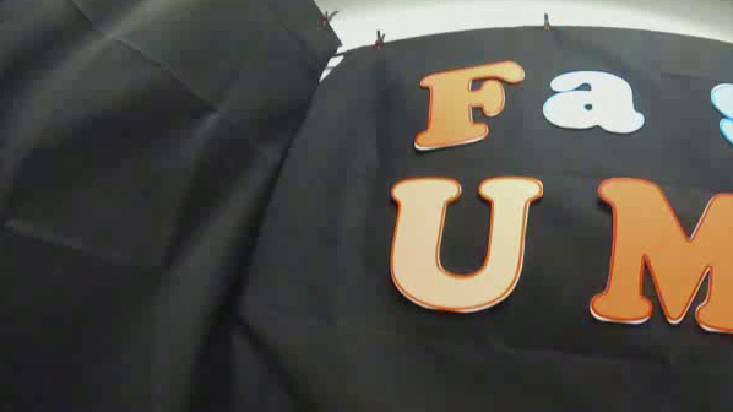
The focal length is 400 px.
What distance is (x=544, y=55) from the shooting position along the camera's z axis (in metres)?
0.93

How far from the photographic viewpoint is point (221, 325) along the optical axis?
0.83m

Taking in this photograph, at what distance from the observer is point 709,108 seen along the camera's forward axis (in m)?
0.67

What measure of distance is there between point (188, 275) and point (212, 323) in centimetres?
13.5

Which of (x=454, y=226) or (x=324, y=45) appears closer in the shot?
(x=454, y=226)

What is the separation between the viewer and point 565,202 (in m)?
0.72

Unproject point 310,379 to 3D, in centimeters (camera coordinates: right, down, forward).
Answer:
(-13.4, 40.9, 76.0)

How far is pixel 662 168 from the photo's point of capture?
665mm

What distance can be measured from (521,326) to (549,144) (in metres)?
0.46

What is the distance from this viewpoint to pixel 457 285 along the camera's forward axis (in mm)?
738

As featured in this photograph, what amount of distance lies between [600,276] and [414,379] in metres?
0.43

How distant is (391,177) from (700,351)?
78.7cm

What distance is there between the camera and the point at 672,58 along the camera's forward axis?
773 mm

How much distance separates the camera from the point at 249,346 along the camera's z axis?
0.83 metres

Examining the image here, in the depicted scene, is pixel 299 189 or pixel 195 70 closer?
pixel 195 70

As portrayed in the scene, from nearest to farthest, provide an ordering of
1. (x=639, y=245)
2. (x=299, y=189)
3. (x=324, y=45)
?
(x=639, y=245) < (x=299, y=189) < (x=324, y=45)

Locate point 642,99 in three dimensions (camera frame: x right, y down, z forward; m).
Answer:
(0.624, -0.344, 0.753)

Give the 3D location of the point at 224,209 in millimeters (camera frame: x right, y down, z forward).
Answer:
(-331, -8, 885)

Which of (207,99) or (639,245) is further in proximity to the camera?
(207,99)

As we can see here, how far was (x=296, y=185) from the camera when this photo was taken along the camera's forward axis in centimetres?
99.4

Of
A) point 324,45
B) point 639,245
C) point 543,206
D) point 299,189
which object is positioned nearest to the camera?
point 639,245

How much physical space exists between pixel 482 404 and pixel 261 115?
93.5 cm

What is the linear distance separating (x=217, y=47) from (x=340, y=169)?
0.50 metres
